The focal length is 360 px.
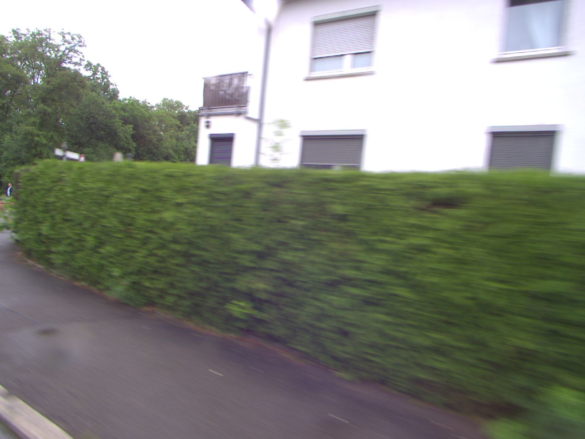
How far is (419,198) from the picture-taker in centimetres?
322

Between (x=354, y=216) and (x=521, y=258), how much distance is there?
1330 millimetres

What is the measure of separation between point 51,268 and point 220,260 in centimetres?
424

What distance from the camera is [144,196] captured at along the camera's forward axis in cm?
475

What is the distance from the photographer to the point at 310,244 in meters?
3.57

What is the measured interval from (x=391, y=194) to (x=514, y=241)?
100 centimetres

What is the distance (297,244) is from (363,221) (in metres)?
0.70

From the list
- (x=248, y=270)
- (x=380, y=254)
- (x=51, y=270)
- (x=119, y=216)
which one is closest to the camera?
(x=380, y=254)

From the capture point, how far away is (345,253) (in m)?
3.39

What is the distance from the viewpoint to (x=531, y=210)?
272 centimetres

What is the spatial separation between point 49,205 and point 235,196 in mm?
4120

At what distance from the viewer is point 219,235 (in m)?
4.07

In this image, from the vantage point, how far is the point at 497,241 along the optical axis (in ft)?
9.11

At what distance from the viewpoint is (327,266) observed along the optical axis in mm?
3438

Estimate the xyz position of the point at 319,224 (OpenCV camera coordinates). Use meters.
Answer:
(0.26, 0.05, 3.53)

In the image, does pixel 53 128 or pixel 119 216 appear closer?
pixel 119 216

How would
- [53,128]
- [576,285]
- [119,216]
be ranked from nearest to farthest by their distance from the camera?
[576,285] < [119,216] < [53,128]

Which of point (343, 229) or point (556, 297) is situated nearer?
point (556, 297)

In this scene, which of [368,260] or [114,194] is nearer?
[368,260]

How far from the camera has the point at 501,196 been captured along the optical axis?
285 cm

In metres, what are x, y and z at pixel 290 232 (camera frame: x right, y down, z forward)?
(-0.03, 0.12, 3.66)

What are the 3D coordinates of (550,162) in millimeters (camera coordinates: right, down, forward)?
(4990, -1060, 7223)

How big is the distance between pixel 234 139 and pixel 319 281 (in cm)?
775
